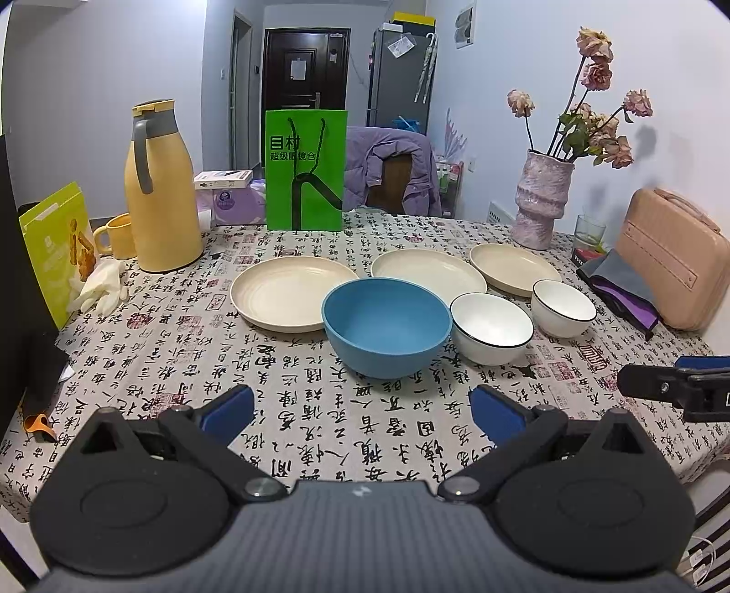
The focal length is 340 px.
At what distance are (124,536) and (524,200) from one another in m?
0.901

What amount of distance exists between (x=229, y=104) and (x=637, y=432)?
4008 mm

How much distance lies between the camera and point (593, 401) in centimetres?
38.0

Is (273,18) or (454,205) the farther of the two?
(273,18)

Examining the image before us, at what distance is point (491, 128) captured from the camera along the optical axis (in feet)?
5.670

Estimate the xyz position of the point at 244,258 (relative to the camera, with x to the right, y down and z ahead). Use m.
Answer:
(-0.233, -0.088, 0.637)

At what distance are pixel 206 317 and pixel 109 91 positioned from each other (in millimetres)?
3215

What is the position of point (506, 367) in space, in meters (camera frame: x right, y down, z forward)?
(0.196, 0.088, 0.434)

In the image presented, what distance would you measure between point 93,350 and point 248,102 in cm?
449.0

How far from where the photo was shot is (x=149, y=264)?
1.842ft

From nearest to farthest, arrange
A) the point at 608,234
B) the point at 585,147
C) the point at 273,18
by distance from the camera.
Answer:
the point at 585,147 < the point at 608,234 < the point at 273,18

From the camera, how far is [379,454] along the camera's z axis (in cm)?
31.8

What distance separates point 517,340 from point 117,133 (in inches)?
135.45

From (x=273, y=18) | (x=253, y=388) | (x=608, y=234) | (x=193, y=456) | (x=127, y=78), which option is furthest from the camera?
(x=273, y=18)

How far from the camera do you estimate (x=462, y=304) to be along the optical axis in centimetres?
46.2

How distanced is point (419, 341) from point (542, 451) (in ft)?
1.184

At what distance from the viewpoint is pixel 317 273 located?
59.9 cm

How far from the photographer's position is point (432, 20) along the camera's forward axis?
2.456 metres

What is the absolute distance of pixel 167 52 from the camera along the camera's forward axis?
6.317ft

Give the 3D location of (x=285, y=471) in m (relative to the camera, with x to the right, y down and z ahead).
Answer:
(-0.074, 0.160, 0.291)

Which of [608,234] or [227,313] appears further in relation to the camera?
[608,234]

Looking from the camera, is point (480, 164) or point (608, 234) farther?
point (480, 164)

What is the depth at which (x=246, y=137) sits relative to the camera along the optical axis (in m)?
3.914
